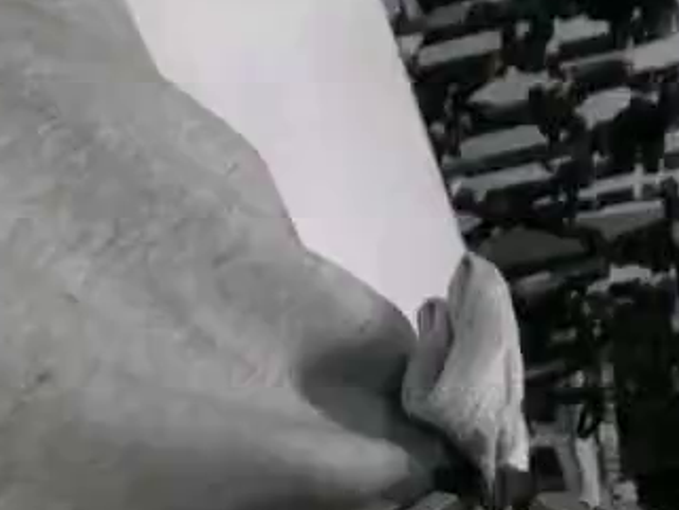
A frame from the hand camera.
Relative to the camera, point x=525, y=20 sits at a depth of 0.992 meters.
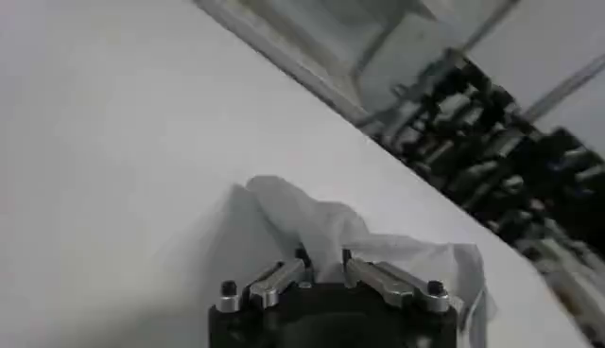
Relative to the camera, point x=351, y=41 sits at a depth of 1.226 meters.
